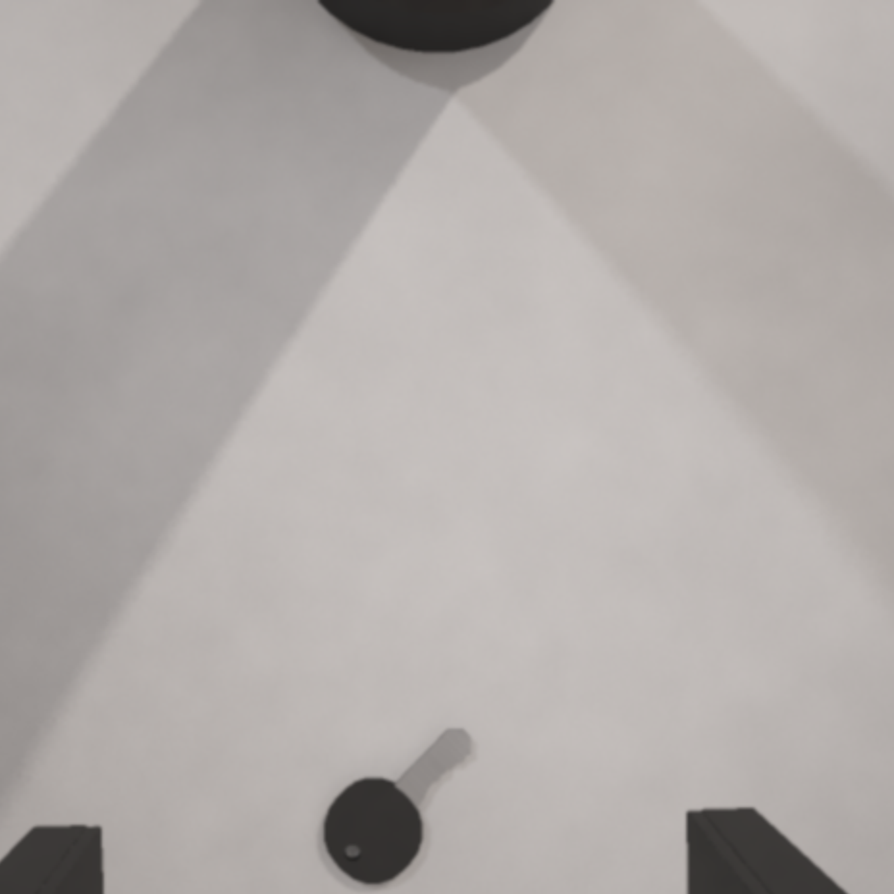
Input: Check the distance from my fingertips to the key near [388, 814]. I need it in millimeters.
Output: 99mm, roughly.
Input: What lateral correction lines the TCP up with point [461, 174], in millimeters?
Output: Should be 20mm right.
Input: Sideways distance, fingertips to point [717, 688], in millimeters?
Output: 88mm right, approximately.
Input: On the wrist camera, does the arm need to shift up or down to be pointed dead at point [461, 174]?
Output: Up, in its own frame.
